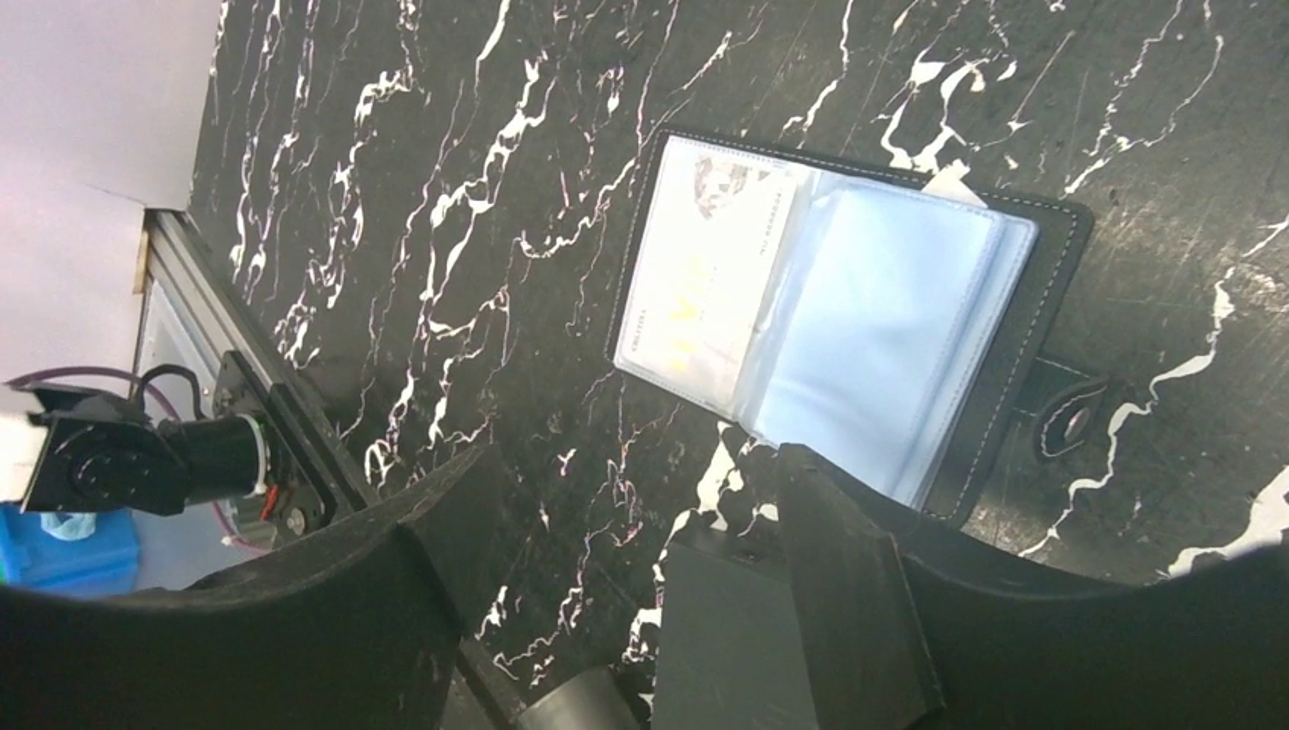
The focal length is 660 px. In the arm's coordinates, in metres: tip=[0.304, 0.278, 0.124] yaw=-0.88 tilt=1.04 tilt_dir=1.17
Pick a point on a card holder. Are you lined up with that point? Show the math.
Card holder: at (865, 280)
Spot straight below the gripper: (811, 425)
Error right in the image ≈ 0.020 m
Error up in the image ≈ 0.047 m
Image right, in the arm's axes = (cos(yaw), sin(yaw)) = (cos(-0.88), sin(-0.88)) = (0.637, -0.771)
Image up, in the arm's axes = (-sin(yaw), cos(yaw)) = (0.771, 0.637)
Move = error right · image right + error up · image up = 0.020 · (0.637, -0.771) + 0.047 · (0.771, 0.637) = (0.049, 0.015) m
New position = tip + move = (0.304, 0.278) + (0.049, 0.015) = (0.353, 0.293) m
Length of the move = √(0.049² + 0.015²) = 0.051 m
Lined up (within 0.02 m)? 0.051 ≥ 0.02, so no
